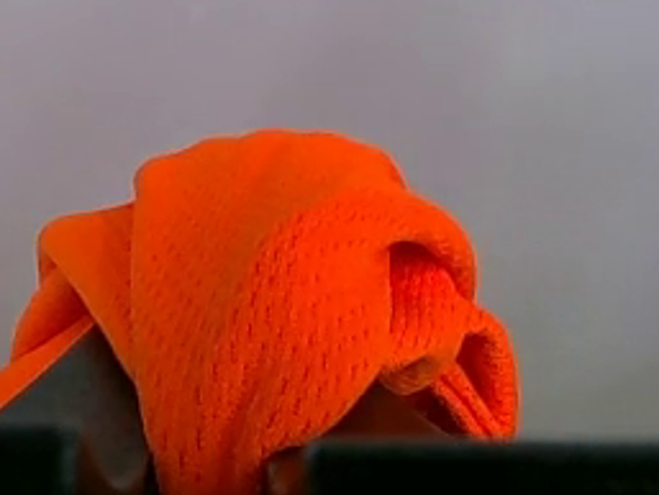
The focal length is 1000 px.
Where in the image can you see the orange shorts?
[257, 296]

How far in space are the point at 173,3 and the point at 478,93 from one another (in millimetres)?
139

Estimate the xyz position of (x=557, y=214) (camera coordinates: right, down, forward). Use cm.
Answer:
(10.2, -1.7, 47.4)

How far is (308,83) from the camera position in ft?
1.479

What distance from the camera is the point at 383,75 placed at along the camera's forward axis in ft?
1.449

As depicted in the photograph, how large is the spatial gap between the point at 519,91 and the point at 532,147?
0.094 feet

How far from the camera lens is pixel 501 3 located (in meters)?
0.412

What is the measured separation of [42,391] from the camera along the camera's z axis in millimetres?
89

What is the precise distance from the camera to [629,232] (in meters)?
0.473

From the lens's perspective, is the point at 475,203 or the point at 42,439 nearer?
the point at 42,439

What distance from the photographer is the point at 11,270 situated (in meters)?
0.567

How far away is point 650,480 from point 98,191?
498 mm

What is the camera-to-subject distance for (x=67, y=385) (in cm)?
8.9

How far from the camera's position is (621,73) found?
42.2 centimetres

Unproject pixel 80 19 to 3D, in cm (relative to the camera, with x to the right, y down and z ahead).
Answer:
(-11.6, -10.6, 44.9)

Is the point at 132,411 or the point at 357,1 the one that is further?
the point at 357,1

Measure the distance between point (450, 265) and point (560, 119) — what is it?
1.154ft

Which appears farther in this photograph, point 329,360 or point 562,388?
point 562,388
